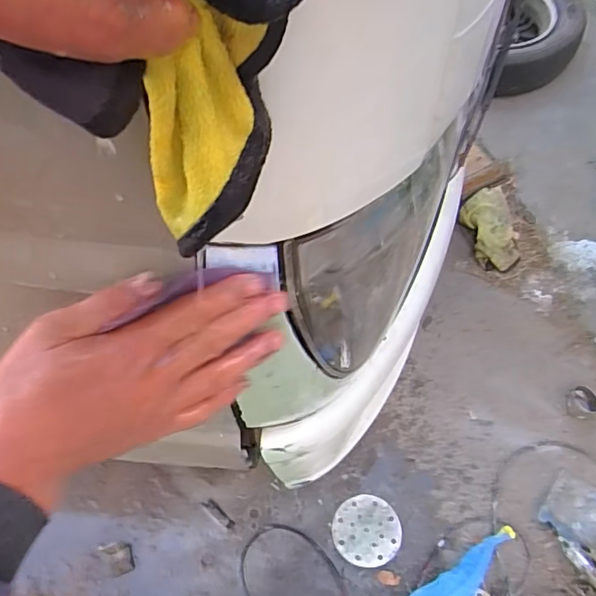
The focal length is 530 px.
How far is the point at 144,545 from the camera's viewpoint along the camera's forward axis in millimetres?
1117

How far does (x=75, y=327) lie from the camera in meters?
0.313

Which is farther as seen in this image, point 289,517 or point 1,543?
point 289,517

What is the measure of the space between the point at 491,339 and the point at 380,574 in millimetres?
600

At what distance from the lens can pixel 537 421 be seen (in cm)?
119.2

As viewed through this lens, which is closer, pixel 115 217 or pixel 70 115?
pixel 70 115

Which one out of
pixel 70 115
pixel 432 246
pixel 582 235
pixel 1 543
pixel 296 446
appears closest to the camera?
pixel 70 115

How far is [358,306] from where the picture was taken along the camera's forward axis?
0.445 meters

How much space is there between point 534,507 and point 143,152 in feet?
3.738

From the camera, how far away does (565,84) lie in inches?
64.85

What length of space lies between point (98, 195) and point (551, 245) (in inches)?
53.47

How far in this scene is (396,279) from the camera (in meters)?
0.477

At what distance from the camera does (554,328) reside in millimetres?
1300

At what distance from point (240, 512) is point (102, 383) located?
3.007 ft

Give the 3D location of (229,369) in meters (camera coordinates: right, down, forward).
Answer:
(-0.046, 0.048, 0.356)

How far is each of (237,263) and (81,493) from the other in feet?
3.418

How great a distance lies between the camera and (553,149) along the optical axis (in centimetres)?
154.4

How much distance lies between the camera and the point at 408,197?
0.409 metres

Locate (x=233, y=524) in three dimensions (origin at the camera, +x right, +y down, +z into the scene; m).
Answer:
(-0.137, 0.483, 1.123)

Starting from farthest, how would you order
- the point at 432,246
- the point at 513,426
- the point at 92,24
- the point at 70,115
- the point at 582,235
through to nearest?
the point at 582,235 > the point at 513,426 > the point at 432,246 > the point at 70,115 > the point at 92,24

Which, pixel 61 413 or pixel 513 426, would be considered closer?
pixel 61 413

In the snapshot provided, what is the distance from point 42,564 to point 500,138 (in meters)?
1.595

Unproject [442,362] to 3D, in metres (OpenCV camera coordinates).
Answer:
(0.350, 0.157, 1.275)
